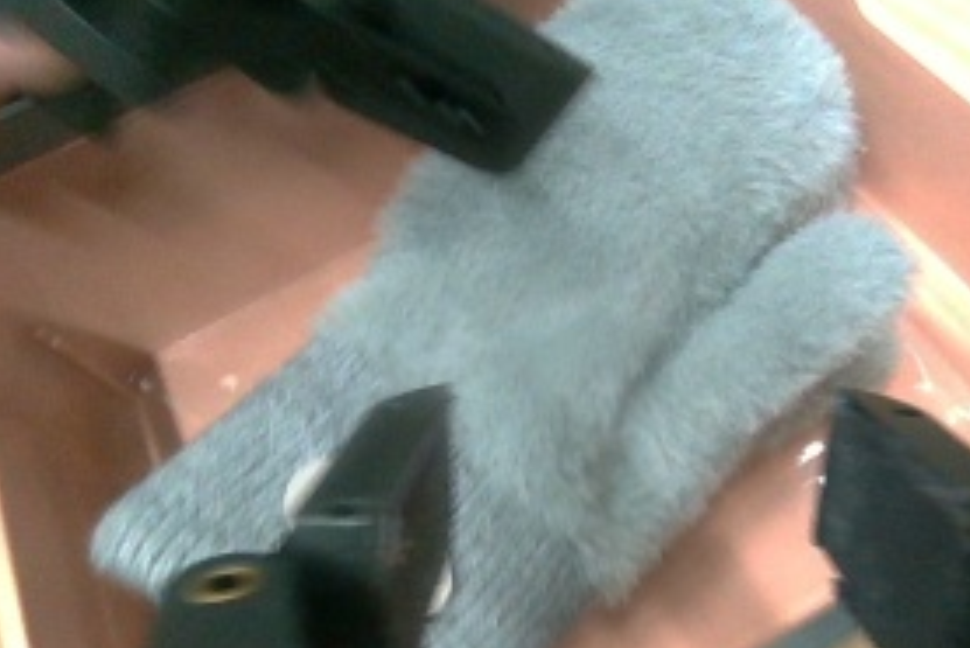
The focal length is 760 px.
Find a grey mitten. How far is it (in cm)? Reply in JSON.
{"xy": [639, 292], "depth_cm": 16.9}
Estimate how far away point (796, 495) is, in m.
0.203
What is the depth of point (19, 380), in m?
0.198
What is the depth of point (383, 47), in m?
0.106
